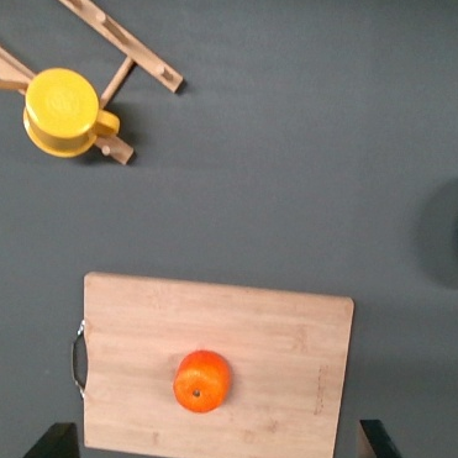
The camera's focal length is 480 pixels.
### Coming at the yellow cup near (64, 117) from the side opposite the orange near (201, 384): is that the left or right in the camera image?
left

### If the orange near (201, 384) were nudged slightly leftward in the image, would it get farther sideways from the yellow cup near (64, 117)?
no

